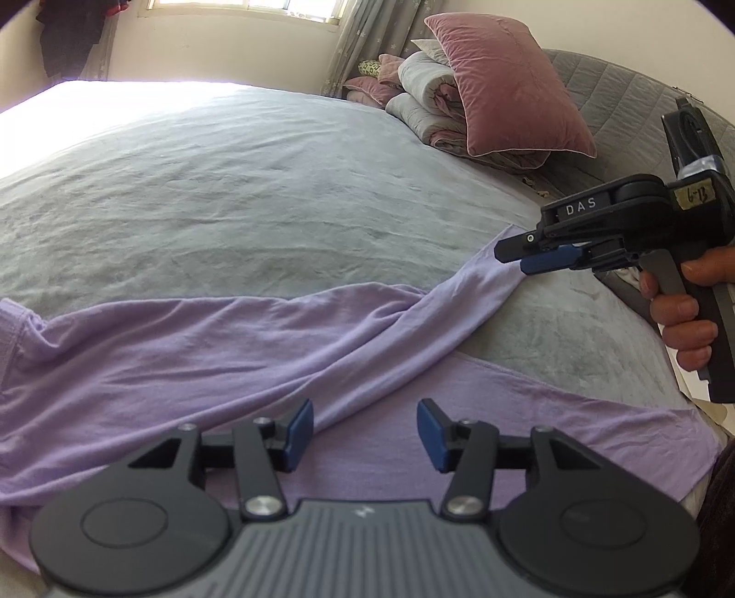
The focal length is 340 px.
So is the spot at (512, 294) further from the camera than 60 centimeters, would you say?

nope

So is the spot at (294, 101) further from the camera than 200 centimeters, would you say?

nope

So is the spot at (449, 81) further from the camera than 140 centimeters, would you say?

nope

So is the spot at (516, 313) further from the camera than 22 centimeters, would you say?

yep

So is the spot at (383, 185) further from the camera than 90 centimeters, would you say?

nope

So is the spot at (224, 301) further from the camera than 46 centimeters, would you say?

nope

